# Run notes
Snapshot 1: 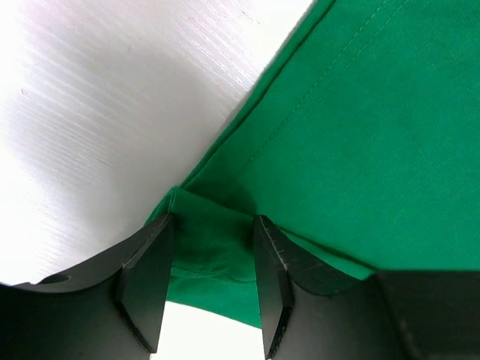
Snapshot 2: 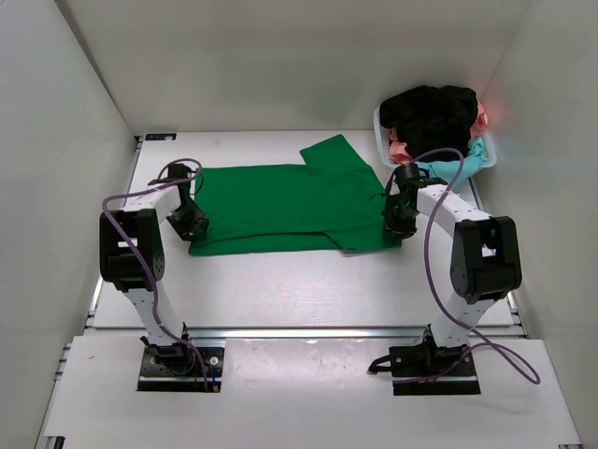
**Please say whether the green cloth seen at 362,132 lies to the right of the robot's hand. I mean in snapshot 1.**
yes

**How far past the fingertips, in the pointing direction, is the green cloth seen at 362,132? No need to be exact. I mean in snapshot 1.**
about 19 mm

